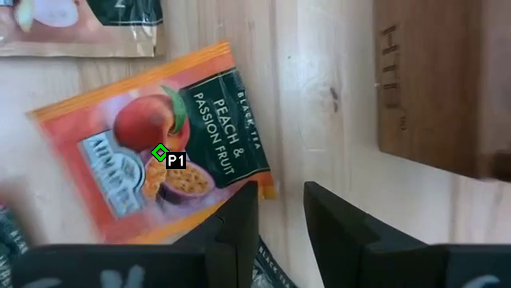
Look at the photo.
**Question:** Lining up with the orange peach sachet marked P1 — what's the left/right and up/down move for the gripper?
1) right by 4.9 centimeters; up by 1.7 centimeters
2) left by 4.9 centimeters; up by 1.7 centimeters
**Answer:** 2) left by 4.9 centimeters; up by 1.7 centimeters

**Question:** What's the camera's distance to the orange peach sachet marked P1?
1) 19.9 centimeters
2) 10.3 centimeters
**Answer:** 2) 10.3 centimeters

